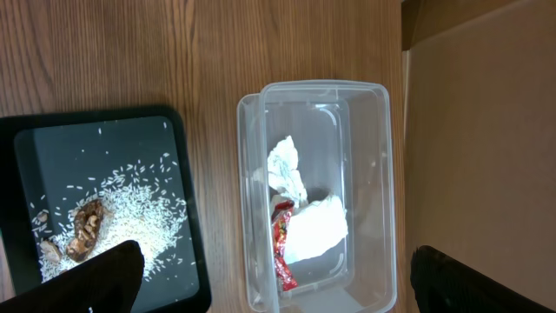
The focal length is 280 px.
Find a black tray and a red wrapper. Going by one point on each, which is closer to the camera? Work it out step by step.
Black tray: pixel (45, 152), depth ≈ 31.5 cm
Red wrapper: pixel (284, 208), depth ≈ 37.9 cm
Depths: 31.5 < 37.9
Answer: black tray
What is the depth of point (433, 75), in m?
0.528
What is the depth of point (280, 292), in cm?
39.8
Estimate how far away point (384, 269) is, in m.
0.413
